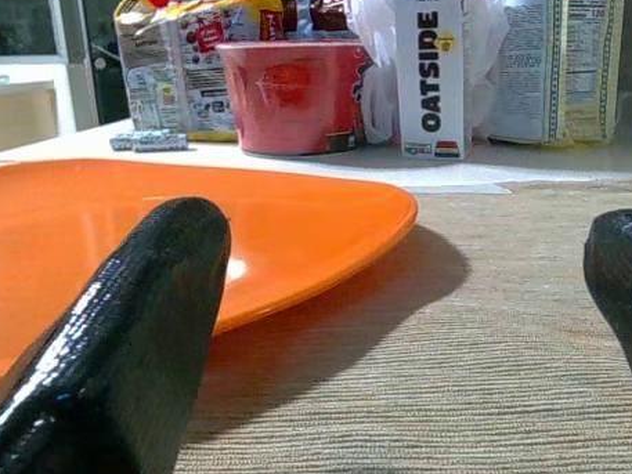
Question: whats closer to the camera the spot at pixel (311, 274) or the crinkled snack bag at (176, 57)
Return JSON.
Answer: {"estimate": "spot at pixel (311, 274)"}

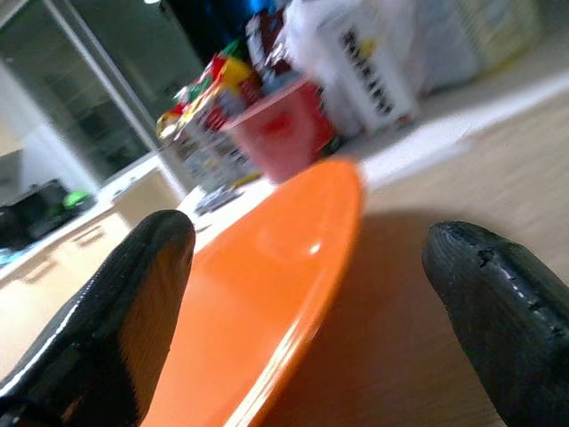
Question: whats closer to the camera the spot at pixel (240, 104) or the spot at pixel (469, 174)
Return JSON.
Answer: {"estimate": "spot at pixel (469, 174)"}

